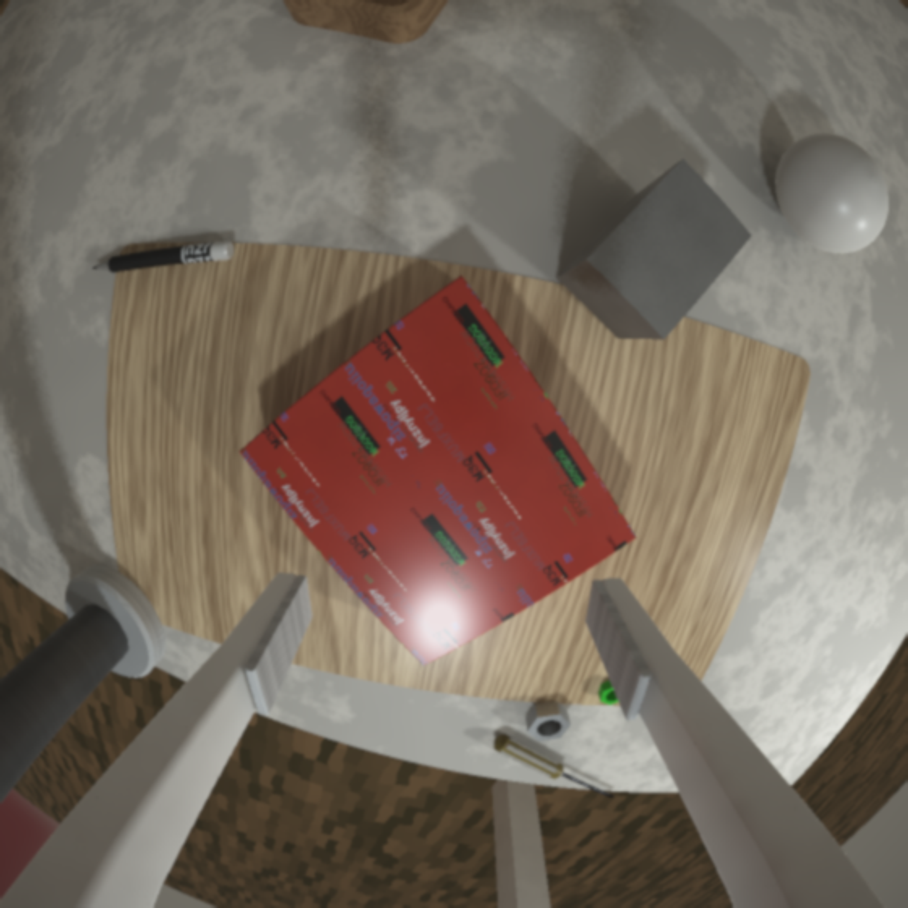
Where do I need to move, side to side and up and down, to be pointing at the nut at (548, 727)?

right by 6.7 cm; down by 19.1 cm

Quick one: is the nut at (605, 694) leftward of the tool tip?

no

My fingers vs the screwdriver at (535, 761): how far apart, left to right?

right by 6.0 cm

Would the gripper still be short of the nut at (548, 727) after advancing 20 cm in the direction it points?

no

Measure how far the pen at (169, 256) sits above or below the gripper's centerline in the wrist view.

up by 11.5 cm

